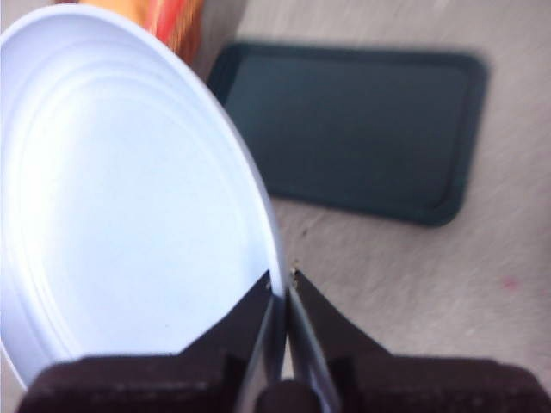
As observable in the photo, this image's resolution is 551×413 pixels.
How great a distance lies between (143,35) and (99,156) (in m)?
0.073

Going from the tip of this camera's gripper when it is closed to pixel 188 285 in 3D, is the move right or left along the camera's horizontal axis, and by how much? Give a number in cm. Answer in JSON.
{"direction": "left", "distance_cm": 4.3}

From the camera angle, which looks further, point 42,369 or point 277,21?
point 277,21

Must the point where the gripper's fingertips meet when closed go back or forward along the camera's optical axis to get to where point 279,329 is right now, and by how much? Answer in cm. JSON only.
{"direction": "back", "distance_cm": 1.8}

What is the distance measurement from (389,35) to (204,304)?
13.16 inches

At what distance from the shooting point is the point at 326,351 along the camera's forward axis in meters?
0.081

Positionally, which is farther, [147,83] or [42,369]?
[42,369]

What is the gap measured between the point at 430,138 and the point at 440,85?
55mm

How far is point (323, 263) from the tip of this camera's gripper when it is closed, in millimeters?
200

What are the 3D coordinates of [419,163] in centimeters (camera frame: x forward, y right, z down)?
(33.2, 11.7, -3.6)

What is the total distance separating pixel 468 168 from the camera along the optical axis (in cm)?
31.7

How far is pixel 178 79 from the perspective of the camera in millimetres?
149

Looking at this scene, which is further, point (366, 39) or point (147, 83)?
point (366, 39)

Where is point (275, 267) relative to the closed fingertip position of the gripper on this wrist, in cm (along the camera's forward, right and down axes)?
(-1.9, -0.2, -0.8)

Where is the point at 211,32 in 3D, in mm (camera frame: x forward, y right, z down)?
(461, -84, -205)

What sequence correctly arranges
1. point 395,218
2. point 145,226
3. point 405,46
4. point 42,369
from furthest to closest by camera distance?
1. point 405,46
2. point 395,218
3. point 42,369
4. point 145,226

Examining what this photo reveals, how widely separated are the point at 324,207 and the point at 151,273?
18.9cm

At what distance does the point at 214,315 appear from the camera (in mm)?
170

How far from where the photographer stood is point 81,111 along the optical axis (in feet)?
0.620

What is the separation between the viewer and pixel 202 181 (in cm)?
16.4

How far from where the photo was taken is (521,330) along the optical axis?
27.4cm

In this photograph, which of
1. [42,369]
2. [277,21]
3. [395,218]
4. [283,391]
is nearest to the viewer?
[283,391]

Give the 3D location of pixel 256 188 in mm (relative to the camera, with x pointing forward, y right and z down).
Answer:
(117, -8, -5)

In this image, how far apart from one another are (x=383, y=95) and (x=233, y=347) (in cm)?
32.9

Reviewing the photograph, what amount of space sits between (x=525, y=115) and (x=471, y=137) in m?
0.049

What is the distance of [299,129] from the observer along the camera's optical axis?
1.237ft

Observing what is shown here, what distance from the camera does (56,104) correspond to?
0.630 ft
